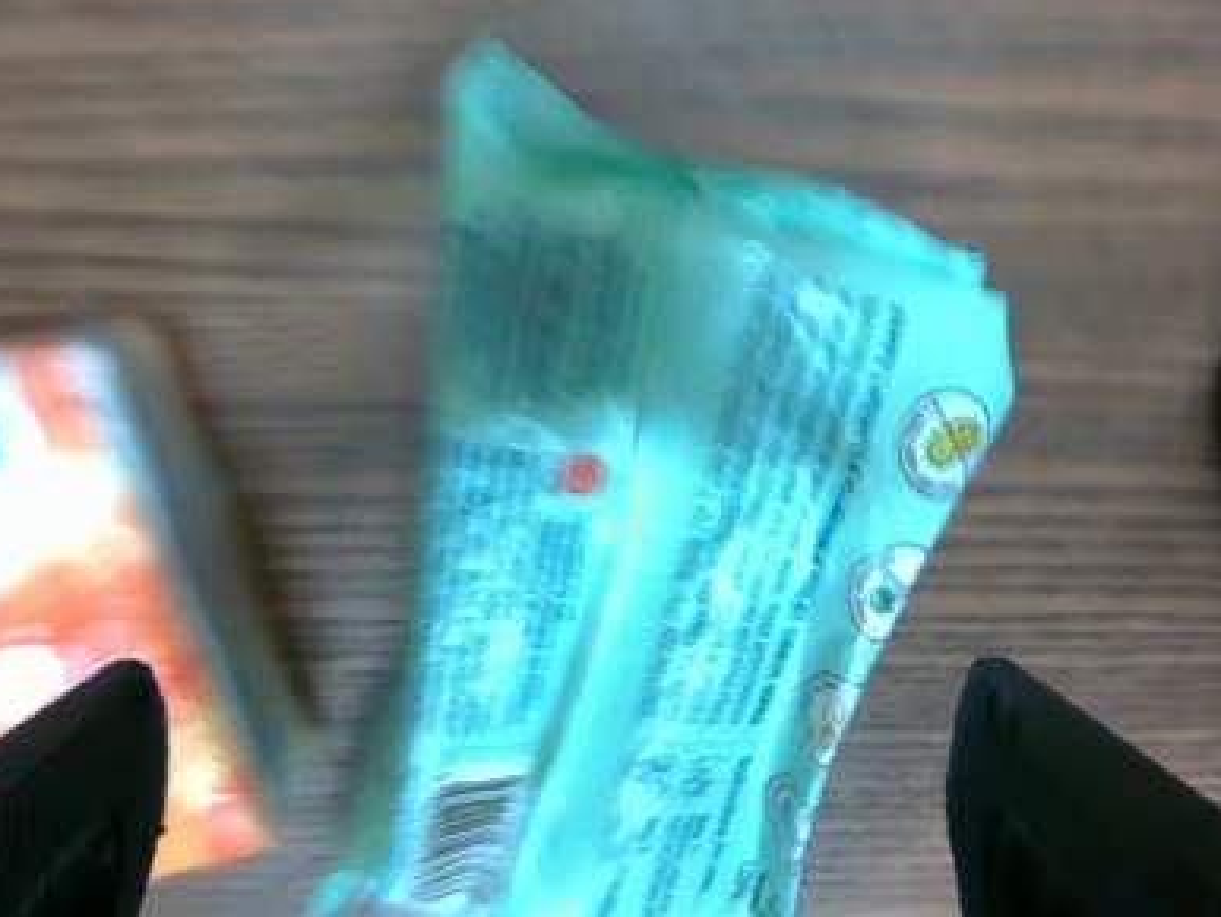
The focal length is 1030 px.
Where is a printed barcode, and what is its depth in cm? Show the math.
Pixel: (472, 811)
Edge pixels: (427, 830), (507, 849)
Apparent size = √((507 − 427)² + (849 − 830)²) = 82 px
Real size ≈ 1.1 cm
Distance from the camera = focal length × real size ÷ apparent size = 1030 × 1.1 ÷ 82 = 13.8 cm
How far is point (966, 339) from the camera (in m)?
0.120
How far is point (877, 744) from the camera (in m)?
0.162
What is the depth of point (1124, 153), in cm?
14.6
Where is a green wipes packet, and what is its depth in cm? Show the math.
Pixel: (725, 352)
Edge pixels: (429, 484), (925, 565)
Apparent size = √((925 − 429)² + (565 − 484)²) = 503 px
Real size ≈ 6.2 cm
Distance from the camera = focal length × real size ÷ apparent size = 1030 × 6.2 ÷ 503 = 12.7 cm
